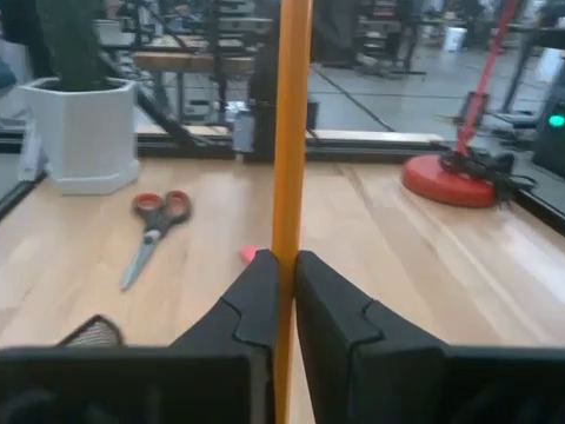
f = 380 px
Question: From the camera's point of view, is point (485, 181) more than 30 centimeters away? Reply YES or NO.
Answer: YES

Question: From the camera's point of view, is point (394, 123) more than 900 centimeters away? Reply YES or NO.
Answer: NO

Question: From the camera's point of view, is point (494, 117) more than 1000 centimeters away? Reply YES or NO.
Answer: NO

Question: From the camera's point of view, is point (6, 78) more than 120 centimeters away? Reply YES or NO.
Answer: YES

